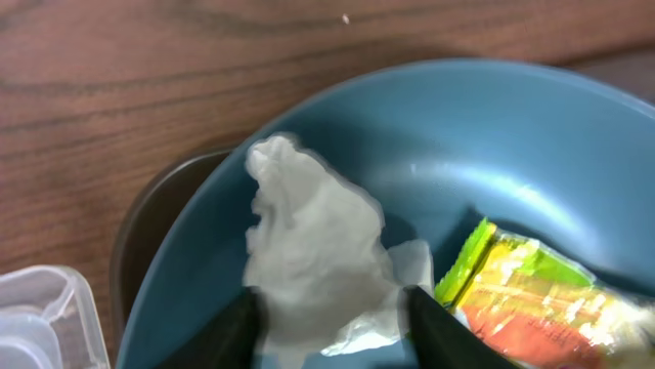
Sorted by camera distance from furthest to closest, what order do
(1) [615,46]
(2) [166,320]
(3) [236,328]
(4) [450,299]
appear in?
(1) [615,46]
(4) [450,299]
(2) [166,320]
(3) [236,328]

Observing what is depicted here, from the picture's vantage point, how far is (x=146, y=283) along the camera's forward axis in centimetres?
9.5

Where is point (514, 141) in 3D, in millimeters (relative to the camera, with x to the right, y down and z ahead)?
(69, -16, 124)

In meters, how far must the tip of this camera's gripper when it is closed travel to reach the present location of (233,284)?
0.042

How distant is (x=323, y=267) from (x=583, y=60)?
0.163 meters

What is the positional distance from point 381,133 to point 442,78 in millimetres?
29

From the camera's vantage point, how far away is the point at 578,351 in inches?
4.43

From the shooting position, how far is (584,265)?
0.131 metres

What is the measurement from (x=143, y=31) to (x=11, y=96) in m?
0.071

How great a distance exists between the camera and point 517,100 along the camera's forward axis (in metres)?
0.113

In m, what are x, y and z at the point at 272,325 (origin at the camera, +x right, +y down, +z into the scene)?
(-0.015, 0.038, 0.089)

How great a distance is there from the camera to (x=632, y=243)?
0.396 feet

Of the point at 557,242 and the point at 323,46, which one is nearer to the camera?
the point at 557,242

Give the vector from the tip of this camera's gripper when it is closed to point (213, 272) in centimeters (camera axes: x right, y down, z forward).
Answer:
(-3.8, -0.5, 1.7)

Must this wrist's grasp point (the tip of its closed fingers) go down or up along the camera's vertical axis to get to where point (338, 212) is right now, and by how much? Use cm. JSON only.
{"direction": "up", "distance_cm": 2.6}

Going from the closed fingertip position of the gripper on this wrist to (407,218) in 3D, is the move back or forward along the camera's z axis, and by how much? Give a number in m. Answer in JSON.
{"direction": "forward", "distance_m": 0.045}

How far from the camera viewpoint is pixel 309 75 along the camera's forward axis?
0.160 m

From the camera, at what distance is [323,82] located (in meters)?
0.159

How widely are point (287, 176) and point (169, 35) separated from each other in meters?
0.122

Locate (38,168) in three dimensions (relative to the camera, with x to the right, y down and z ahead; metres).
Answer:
(-0.137, -0.008, 0.154)

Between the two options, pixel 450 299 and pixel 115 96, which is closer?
pixel 450 299

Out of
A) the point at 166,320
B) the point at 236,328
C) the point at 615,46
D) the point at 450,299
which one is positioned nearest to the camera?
the point at 236,328

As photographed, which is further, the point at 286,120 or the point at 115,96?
the point at 115,96

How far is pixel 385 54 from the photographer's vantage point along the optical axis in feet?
0.530

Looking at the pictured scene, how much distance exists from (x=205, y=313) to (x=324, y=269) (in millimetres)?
50

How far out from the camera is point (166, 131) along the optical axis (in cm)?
15.6

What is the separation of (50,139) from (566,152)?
0.729 ft
